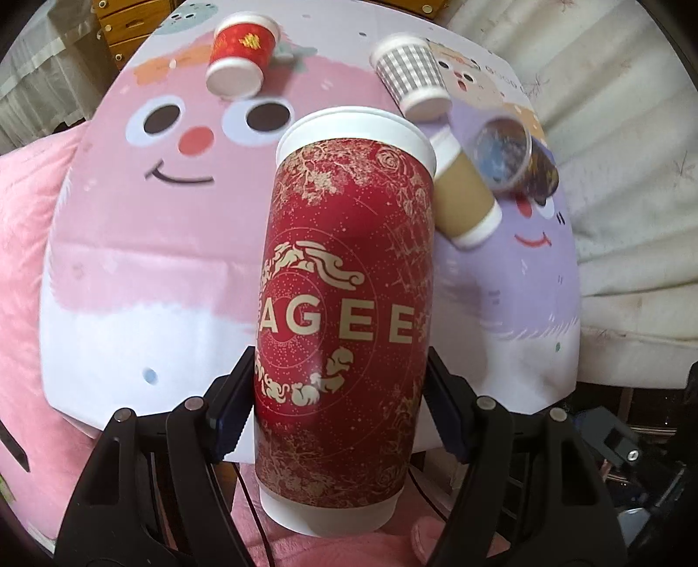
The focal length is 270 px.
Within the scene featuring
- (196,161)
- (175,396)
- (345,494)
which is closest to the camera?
(345,494)

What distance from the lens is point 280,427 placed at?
0.254 feet

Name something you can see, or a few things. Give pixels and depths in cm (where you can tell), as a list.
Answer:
- cartoon-printed table (131, 279): 17.8 cm
- plain kraft cup (465, 205): 19.4 cm
- small red cup (242, 55): 17.0 cm
- tall red paper cup (345, 305): 8.0 cm
- grey gingham cup (412, 76): 21.2 cm
- clear plastic cup (511, 155)

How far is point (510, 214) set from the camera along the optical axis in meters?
0.28

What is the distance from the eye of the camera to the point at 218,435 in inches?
2.61

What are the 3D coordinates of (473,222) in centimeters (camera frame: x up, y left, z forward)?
(4.4, -10.8, 19.9)

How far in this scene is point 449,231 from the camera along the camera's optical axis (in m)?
0.22

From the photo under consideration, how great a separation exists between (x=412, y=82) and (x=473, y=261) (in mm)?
197

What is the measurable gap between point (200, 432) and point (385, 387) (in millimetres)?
61

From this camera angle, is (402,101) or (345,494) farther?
(402,101)

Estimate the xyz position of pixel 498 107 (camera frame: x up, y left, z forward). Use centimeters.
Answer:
(28.1, -26.1, 32.5)

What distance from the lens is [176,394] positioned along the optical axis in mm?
173

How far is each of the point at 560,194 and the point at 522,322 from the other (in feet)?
0.84

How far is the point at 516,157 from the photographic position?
0.916 feet

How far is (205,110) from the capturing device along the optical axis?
0.21 meters

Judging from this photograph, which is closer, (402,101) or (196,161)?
(196,161)

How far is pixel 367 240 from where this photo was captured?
8.4cm

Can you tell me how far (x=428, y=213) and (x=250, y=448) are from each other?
0.716 ft
